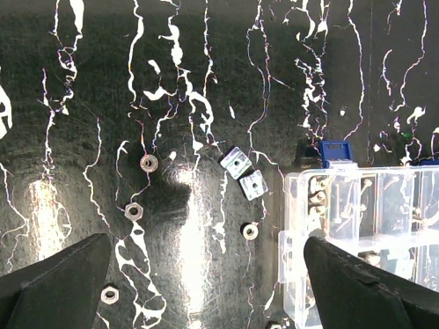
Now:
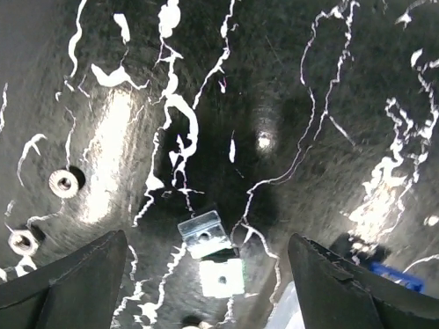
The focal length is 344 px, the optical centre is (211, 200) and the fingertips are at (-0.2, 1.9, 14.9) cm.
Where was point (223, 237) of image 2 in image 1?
[246, 159]
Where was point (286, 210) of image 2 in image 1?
[271, 134]
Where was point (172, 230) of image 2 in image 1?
[216, 169]
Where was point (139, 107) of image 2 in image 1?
[176, 105]
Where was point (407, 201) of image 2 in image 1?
[326, 106]
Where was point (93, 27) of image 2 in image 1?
[139, 71]
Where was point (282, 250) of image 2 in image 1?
[278, 158]
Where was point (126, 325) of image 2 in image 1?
[209, 245]
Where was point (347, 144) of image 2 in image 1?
[286, 88]
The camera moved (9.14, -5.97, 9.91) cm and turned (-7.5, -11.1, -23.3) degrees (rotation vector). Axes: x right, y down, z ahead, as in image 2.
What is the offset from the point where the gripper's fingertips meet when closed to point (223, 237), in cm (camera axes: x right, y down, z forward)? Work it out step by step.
Match in image 1: (246, 159)
Lens distortion: small
With the camera's turn undone = (246, 159) rotated by (7.5, 11.1, 23.3) degrees = (339, 143)
Shift in x = 339 − 223 = 116 px
Pixels from centre = 339 − 211 = 128 px
Depth = (focal length × move right − pixels from centre × move ahead) / shift = (344 × 9.14 − 128 × 9.91) / 116 = (3144.16 − 1268.48) / 116 = 1875.68 / 116 = 16.2 cm
Right of the camera = (x − centre x) × depth / focal length = (223 − 211) × 16.2 / 344 = 0.6 cm
Down from the camera = (y − centre y) × depth / focal length = (237 − 200) × 16.2 / 344 = 1.7 cm
Offset = (right, down, depth) − fingertips = (0.6, 1.7, 16.2) − (-0.2, 1.9, 14.9) = (0.8, -0.2, 1.3) cm
Between the fingers? maybe
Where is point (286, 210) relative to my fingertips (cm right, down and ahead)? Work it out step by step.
Match in image 1: (271, 134)
Lens distortion: small
With the camera's turn undone = (271, 134) rotated by (7.5, 11.1, 23.3) degrees = (378, 128)
Shift in x = 378 − 286 = 92 px
Pixels from centre = 378 − 211 = 167 px
Depth = (focal length × move right − pixels from centre × move ahead) / shift = (344 × 9.14 − 167 × 9.91) / 92 = (3144.16 − 1654.97) / 92 = 1489.19 / 92 = 16.2 cm
Right of the camera = (x − centre x) × depth / focal length = (286 − 211) × 16.2 / 344 = 3.5 cm
Down from the camera = (y − centre y) × depth / focal length = (210 − 200) × 16.2 / 344 = 0.5 cm
Offset = (right, down, depth) − fingertips = (3.5, 0.5, 16.2) − (-0.2, 1.9, 14.9) = (3.7, -1.4, 1.3) cm
Between the fingers? no
